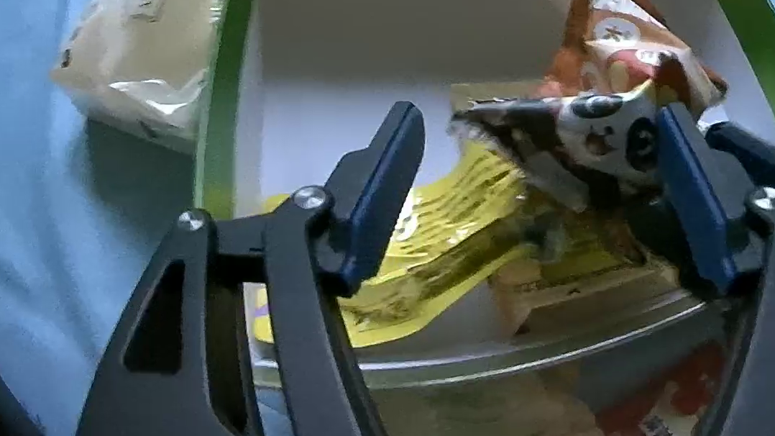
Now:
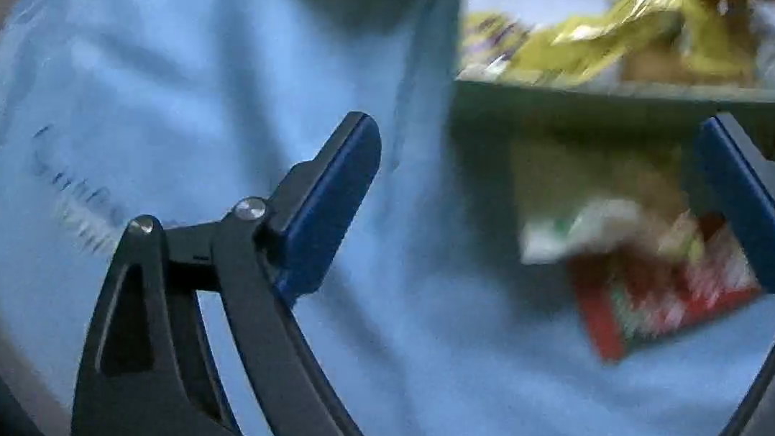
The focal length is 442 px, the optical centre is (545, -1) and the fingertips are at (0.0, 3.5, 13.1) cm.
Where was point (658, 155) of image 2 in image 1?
[544, 369]
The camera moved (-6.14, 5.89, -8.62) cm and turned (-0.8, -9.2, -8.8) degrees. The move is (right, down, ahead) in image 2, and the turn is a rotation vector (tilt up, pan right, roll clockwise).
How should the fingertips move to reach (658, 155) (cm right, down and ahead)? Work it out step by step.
Same point in image 1: (544, 369)
Lens distortion: too large to triangulate
Depth ≈ 21.6 cm
Right of the camera ≈ 5.9 cm
Down from the camera ≈ 8.2 cm
From the fingertips = (right, down, depth) - fingertips = (5.9, 8.2, 21.6) - (0.0, 3.5, 13.1) = (5.9, 4.7, 8.5) cm
Is that point where the fingertips would close? no
